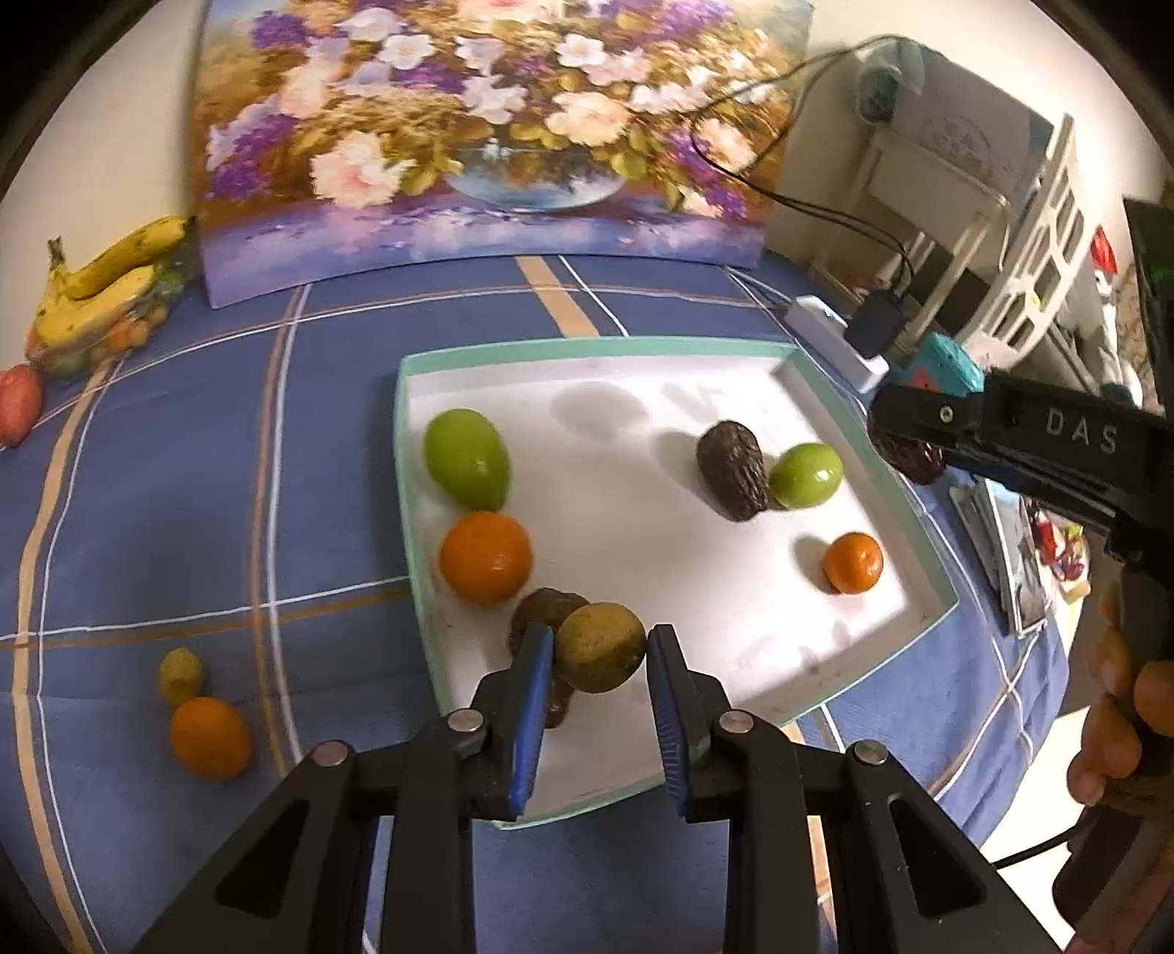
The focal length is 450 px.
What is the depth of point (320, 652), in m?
0.16
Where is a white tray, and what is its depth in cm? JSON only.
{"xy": [601, 422], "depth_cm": 26.3}
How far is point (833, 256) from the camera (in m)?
0.54
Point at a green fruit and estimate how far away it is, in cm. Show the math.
Location: (467, 459)
Endpoints: (425, 460), (508, 460)
Apparent span = 508 − 425 = 83 px
True span ≈ 3.8 cm
Depth = focal length × true span / apparent span = 450 × 3.8 / 83 = 20.6 cm
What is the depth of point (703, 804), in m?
0.06
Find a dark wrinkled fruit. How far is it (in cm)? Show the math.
Location: (731, 465)
Endpoints: (718, 423), (749, 519)
Apparent span = √((749 − 718)² + (519 − 423)²) = 101 px
True span ≈ 5.5 cm
Depth = focal length × true span / apparent span = 450 × 5.5 / 101 = 24.5 cm
